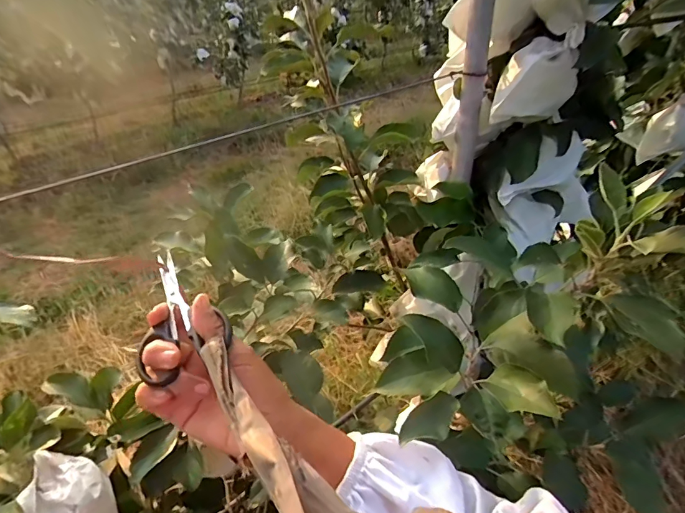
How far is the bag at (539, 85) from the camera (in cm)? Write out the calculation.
Edges: (497, 85), (577, 85)
Actual size: about 9.5 cm
Size in pixels = 577 - 497 = 80 px
Focal length: about 420 px
Depth = focal length * actual size / size in pixels = 420 * 9.5 / 80 = 49.9 cm
